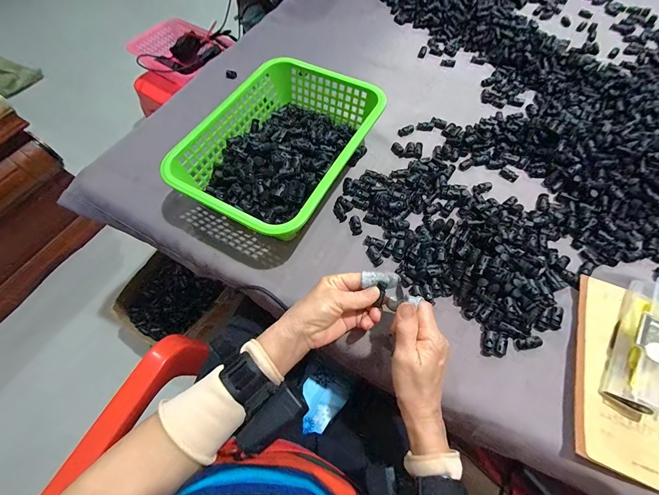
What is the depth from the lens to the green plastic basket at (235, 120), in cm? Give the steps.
Edges: (326, 68), (223, 216)
Physical span across the view ≈ 27.4 cm
Span in the image = √((326 - 223)² + (216 - 68)²) = 180 px
Focal length ≈ 310 px
Distance from the camera = focal length × physical span / span in the image = 310 × 27.4 / 180 = 47.2 cm
